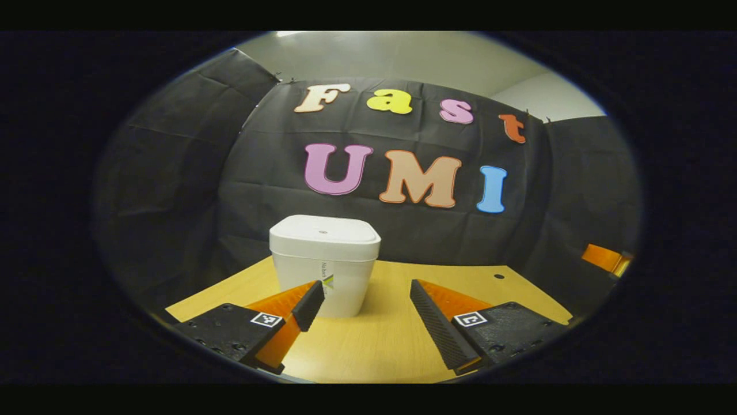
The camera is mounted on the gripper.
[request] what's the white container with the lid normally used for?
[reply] it looks like a small bin, normally used for throwing away trash.
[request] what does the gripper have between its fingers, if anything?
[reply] the gripper isn't holding anything.
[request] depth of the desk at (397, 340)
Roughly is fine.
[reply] ~312 millimetres
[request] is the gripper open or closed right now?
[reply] it's open
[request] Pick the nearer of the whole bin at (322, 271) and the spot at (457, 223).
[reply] The whole bin at (322, 271)
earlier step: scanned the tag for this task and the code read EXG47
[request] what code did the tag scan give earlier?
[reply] the tag scan gave the code EXG47.
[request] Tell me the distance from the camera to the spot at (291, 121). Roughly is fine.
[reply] ~788 millimetres
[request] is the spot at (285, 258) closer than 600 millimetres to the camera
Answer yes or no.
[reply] Yes
